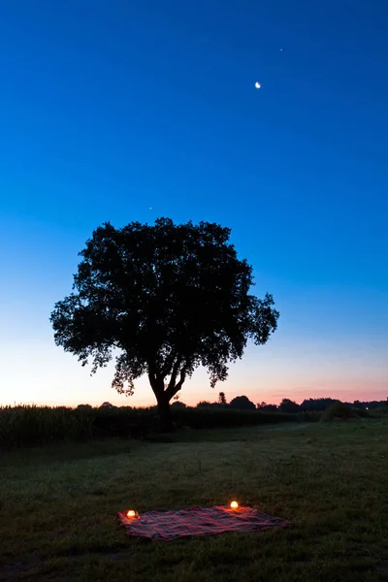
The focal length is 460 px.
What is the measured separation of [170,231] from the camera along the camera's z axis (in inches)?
1118

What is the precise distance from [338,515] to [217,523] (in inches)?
65.5

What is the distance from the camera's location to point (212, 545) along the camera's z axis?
5.16 m

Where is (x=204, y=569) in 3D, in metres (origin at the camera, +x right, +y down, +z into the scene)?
(0.10, 2.72, 4.48)

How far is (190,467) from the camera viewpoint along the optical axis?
38.4 ft

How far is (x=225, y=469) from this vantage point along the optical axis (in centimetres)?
1096

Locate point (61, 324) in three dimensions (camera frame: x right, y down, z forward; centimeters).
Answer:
(-794, 201, 2756)

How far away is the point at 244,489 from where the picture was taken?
8.44m

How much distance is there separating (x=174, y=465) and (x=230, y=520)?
622 centimetres

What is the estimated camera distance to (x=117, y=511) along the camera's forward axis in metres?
6.93

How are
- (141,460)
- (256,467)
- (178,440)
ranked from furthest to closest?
(178,440) > (141,460) > (256,467)

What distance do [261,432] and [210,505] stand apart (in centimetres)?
2022

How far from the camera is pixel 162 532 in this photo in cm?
563

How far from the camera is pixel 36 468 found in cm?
1345

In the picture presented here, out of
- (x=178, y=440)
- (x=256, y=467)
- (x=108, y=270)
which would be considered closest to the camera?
(x=256, y=467)

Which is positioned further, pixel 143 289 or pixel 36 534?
pixel 143 289

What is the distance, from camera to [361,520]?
6070 millimetres

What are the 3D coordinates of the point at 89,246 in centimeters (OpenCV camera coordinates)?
(-647, -274, 2853)

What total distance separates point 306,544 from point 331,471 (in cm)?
513

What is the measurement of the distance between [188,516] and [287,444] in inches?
440

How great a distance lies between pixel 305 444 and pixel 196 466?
247 inches

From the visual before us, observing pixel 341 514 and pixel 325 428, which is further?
pixel 325 428

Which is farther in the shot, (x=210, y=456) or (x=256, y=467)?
(x=210, y=456)
